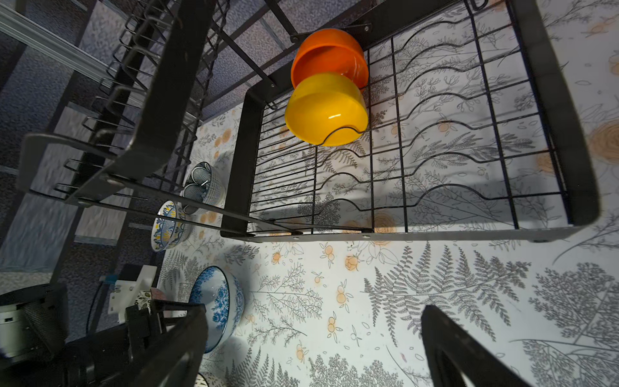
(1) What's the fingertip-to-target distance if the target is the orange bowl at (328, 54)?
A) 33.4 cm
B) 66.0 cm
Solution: A
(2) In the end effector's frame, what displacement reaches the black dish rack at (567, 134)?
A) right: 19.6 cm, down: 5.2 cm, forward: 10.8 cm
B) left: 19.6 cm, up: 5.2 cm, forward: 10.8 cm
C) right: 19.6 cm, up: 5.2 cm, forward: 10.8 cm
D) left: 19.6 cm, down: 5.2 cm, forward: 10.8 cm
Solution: C
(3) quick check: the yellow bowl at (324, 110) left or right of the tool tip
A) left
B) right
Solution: B
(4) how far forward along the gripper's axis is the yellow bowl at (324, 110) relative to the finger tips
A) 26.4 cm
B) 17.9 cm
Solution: A
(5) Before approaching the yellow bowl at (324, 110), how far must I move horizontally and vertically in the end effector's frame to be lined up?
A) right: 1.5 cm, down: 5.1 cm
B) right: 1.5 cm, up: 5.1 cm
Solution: B
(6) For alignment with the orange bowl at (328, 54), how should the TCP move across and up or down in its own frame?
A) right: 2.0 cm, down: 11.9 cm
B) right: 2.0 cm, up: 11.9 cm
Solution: B
